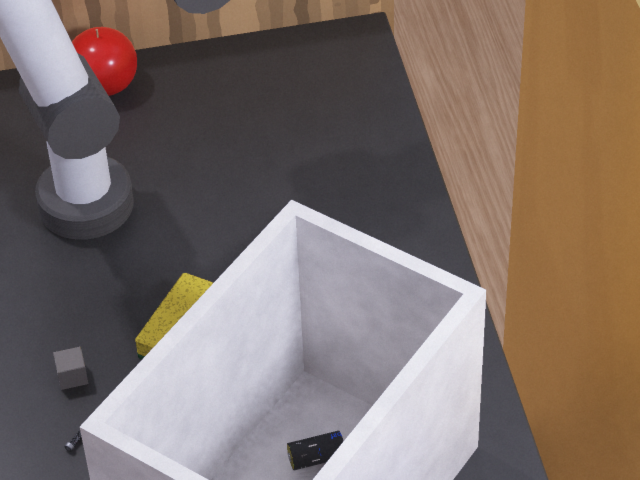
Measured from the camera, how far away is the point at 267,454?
1.759 metres

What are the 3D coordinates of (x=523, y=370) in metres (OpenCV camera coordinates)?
(0.281, 0.180, 2.607)

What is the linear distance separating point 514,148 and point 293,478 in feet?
5.244

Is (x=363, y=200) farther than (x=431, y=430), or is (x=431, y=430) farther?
(x=363, y=200)

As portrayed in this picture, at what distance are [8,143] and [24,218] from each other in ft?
0.386

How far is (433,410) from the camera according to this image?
5.280 feet

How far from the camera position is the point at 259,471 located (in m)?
1.746

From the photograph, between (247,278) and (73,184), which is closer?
(247,278)

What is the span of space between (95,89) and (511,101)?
5.205 ft

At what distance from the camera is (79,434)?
1776 mm

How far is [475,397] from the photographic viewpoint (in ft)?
5.560

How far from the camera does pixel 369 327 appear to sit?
1.713m

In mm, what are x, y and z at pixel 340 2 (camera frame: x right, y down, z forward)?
(24, -272, 2169)

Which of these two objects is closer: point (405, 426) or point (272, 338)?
point (405, 426)

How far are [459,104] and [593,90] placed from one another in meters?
1.313

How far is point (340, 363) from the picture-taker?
1.780m

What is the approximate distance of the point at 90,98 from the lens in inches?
72.16
